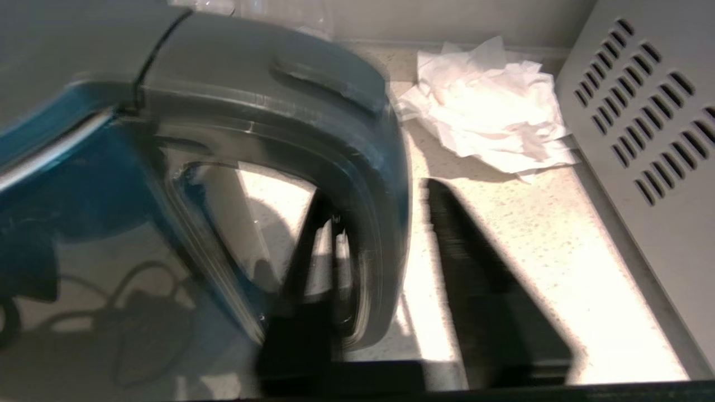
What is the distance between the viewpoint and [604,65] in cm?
30.6

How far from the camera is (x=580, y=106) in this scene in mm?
335

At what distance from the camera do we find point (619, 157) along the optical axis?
293 millimetres

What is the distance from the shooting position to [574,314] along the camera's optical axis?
0.915 ft

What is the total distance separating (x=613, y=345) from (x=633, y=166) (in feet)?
0.447

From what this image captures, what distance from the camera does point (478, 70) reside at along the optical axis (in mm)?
401

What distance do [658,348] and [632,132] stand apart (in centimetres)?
16.3

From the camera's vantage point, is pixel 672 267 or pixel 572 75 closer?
pixel 672 267

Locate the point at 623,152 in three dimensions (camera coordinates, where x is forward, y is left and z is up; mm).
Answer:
(288, -212, 42)

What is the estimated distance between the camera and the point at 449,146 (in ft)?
1.121

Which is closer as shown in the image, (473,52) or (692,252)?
(692,252)

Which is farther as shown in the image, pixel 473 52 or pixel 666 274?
pixel 473 52

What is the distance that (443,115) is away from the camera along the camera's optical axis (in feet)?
1.178

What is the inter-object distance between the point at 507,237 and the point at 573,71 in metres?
0.173

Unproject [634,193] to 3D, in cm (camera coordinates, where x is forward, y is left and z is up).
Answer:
(28.1, -21.5, 0.9)

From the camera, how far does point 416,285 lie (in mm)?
282

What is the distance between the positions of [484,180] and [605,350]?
6.78 inches
